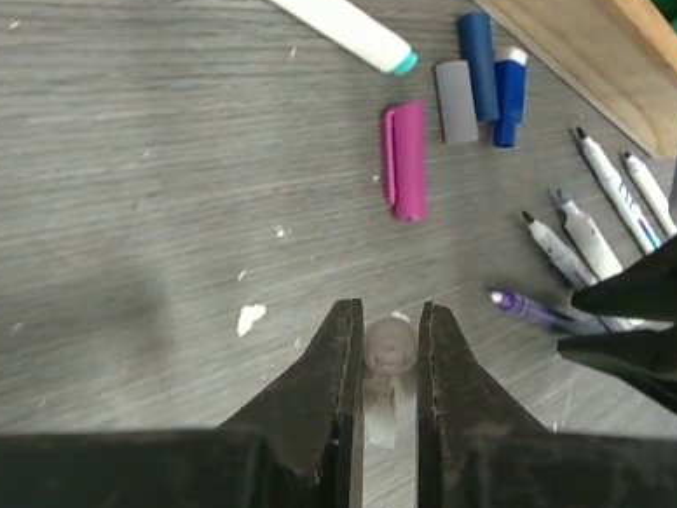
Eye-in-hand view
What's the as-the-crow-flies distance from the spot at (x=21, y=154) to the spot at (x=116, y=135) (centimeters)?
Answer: About 2.3 centimeters apart.
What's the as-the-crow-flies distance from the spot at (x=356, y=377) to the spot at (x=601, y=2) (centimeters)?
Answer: About 20.5 centimeters apart.
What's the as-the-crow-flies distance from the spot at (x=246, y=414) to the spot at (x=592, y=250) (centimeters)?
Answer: About 27.4 centimeters apart.
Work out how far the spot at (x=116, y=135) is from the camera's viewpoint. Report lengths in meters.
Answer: The depth is 0.176 meters.
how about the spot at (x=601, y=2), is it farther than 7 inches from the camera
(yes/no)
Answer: yes
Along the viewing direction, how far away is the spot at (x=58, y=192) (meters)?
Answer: The spot at (x=58, y=192) sits about 0.167 meters away.
